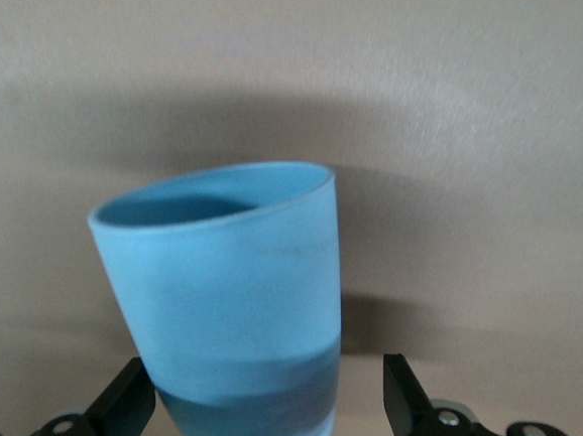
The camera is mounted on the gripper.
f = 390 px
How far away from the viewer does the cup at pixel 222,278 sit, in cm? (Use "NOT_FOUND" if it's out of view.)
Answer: 9.8 cm
